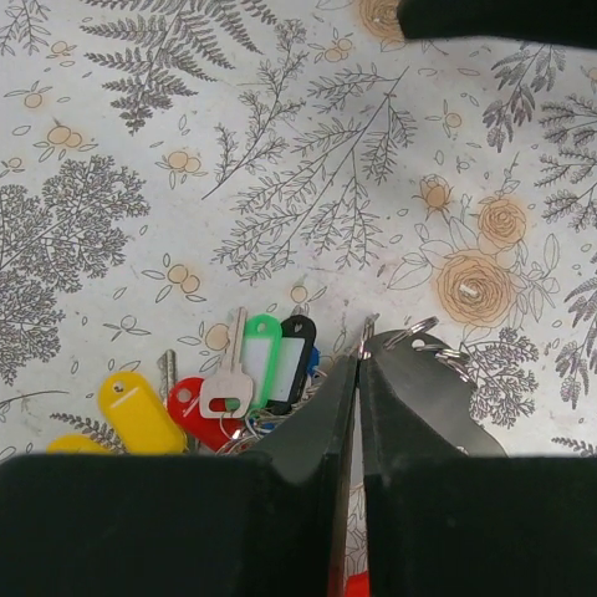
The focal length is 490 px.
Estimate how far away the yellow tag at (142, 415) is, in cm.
20.5
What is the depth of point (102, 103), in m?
0.246
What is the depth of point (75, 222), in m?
0.230
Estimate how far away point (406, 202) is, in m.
0.253
